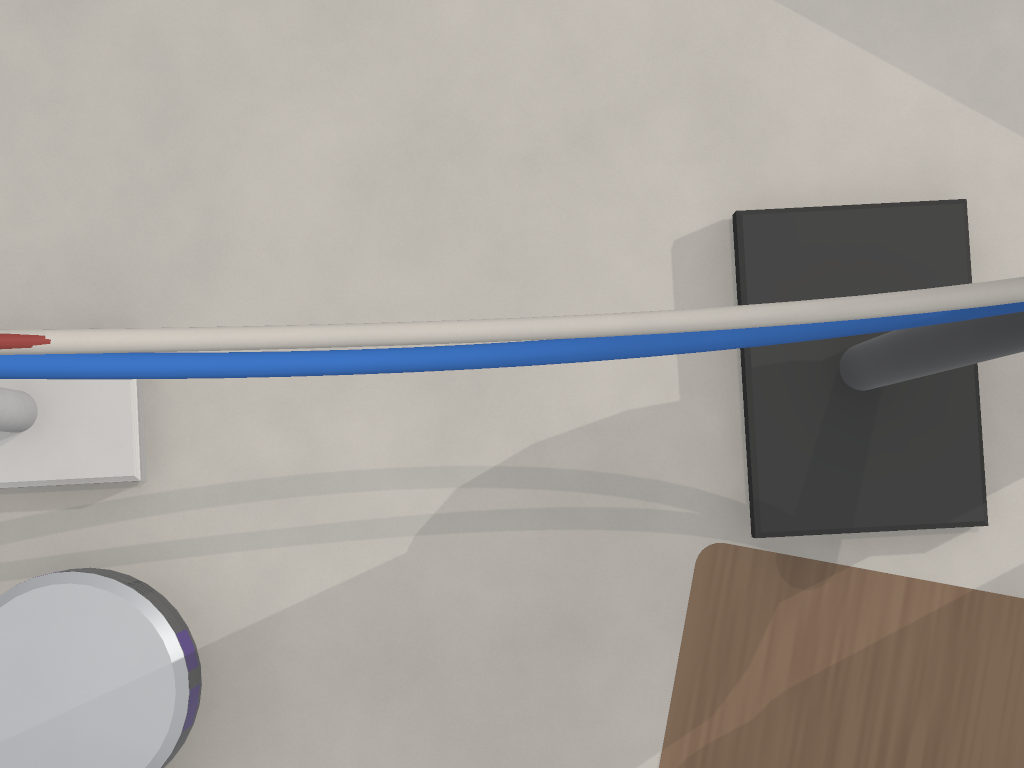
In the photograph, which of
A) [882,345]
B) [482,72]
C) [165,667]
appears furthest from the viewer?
[482,72]

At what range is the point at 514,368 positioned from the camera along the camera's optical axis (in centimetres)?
67.1

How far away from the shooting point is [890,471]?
65.4 centimetres

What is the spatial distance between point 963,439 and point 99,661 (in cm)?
32.3

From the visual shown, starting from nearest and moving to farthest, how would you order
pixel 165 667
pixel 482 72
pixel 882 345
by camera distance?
pixel 882 345 < pixel 165 667 < pixel 482 72

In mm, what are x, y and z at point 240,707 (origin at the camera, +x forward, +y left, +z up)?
(664, 101, -121)

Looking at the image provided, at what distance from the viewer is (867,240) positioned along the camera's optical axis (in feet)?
2.162

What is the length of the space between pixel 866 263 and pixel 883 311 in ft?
0.889

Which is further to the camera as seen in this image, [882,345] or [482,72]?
[482,72]

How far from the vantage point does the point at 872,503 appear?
2.145 ft

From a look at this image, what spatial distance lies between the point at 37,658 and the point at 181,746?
64 millimetres

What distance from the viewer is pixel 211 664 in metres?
0.665

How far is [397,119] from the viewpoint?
67.6 centimetres

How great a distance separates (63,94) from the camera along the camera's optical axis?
67.6cm

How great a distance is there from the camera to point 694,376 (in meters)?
0.671

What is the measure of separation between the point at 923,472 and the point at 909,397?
2.8 cm

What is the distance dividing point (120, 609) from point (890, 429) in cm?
28.7

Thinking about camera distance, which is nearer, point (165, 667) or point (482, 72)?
point (165, 667)

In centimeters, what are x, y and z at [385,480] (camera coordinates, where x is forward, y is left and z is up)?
(66.9, 4.8, -3.6)

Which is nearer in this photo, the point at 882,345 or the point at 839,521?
the point at 882,345

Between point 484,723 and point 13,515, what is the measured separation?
0.193 metres

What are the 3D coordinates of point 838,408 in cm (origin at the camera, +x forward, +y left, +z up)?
(65.6, -12.0, -0.9)

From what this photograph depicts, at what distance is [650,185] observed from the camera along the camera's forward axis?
0.675 m
